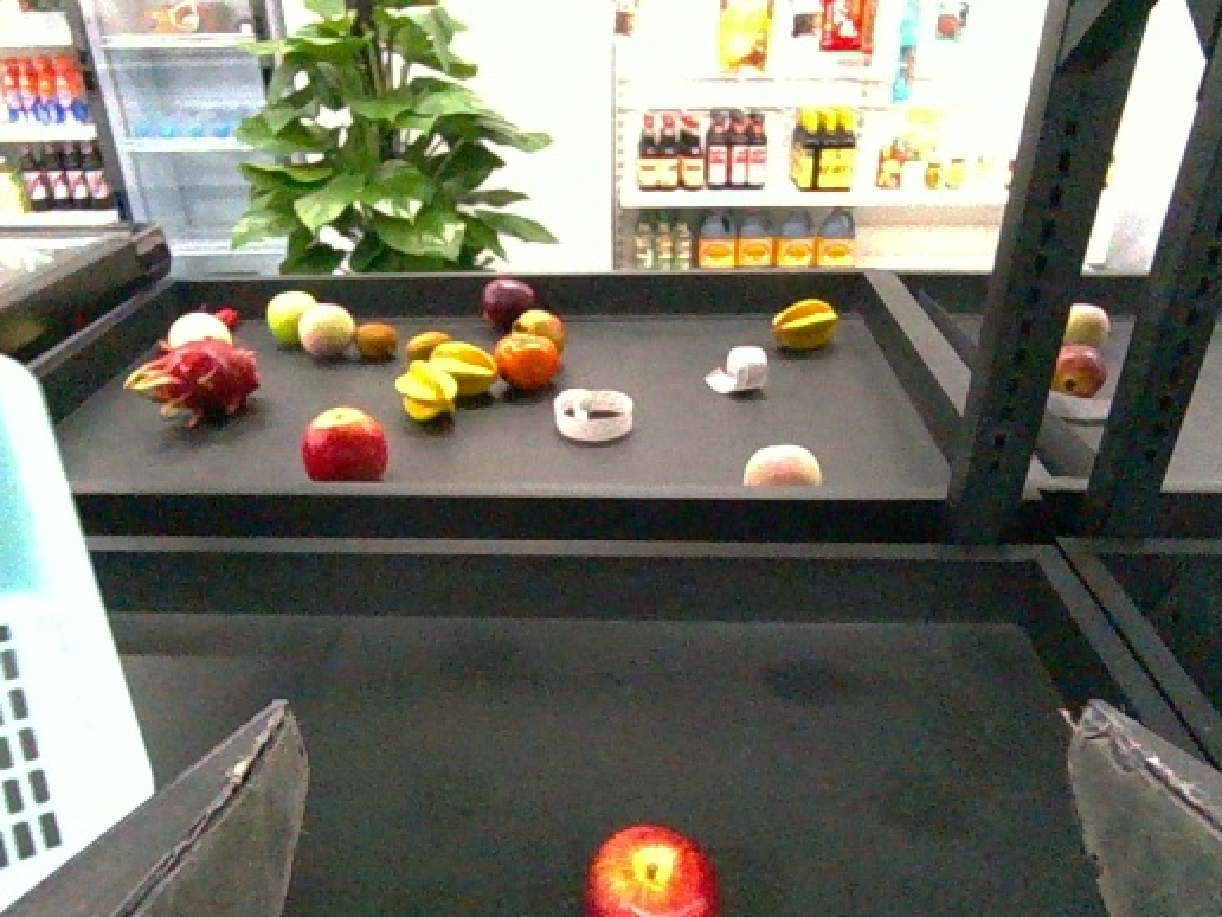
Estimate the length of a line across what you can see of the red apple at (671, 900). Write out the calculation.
True size ≈ 7.5 cm
Edge pixels: (586, 900), (718, 900)
Apparent size = 718 - 586 = 132 px
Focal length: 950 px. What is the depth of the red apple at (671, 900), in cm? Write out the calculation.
Distance = focal length * true size / apparent size = 950 * 7.5 / 132 = 54.0 cm
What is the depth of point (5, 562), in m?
0.508
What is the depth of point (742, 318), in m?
1.464
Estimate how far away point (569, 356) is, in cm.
136.3
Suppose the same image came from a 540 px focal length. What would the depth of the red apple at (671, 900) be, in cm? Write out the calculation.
Distance = focal length * true size / apparent size = 540 * 7.5 / 132 = 30.7 cm
